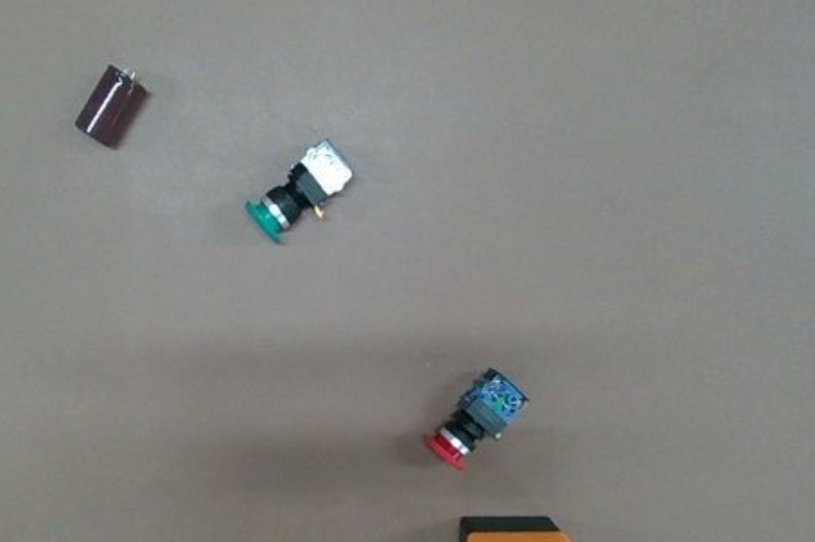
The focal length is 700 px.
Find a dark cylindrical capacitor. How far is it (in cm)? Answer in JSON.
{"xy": [117, 97], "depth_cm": 49.8}
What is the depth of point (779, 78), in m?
0.52
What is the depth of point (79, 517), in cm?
57.8
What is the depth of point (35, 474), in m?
0.57
